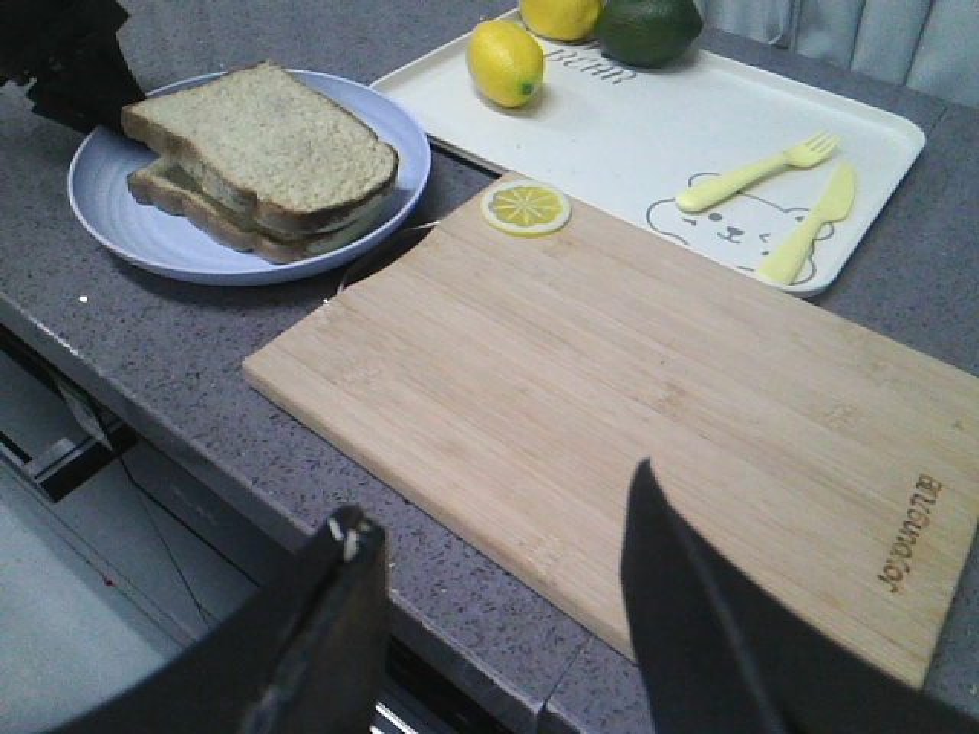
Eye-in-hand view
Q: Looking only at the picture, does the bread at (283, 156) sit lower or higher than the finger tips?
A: Higher.
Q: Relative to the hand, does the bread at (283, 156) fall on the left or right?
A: Left.
